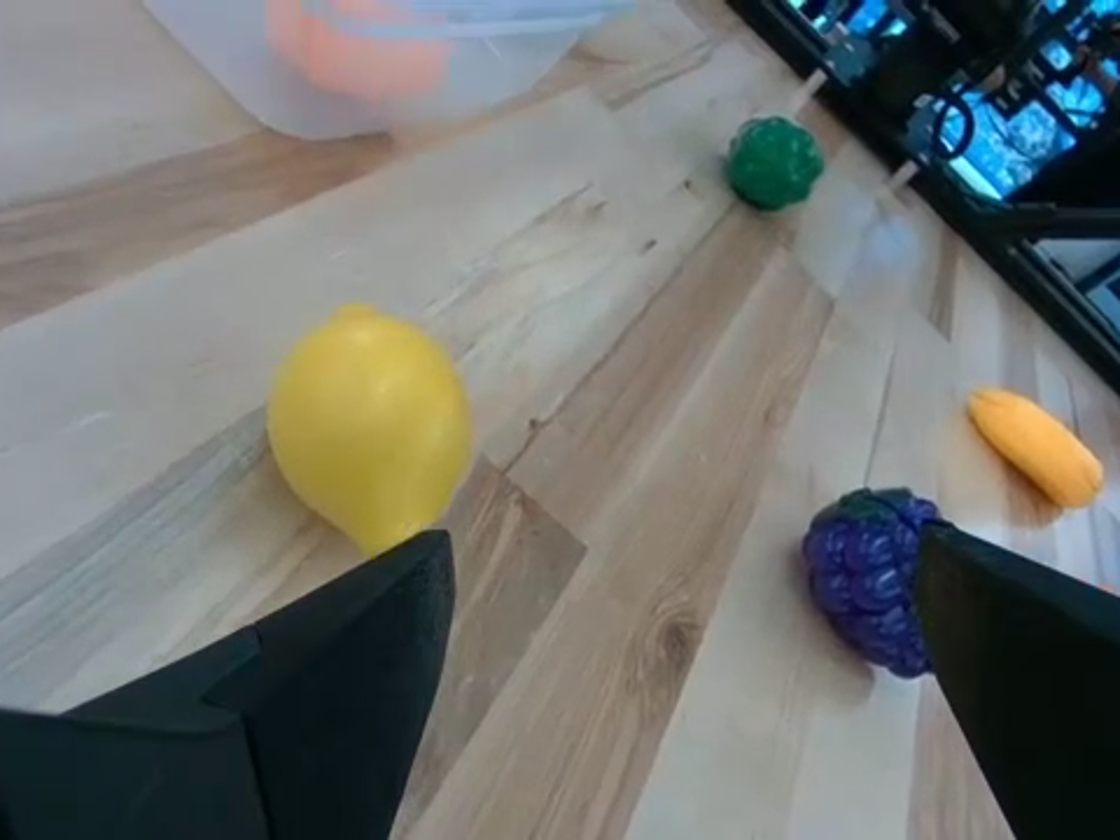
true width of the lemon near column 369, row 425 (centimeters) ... 5
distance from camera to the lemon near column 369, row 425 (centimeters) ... 15
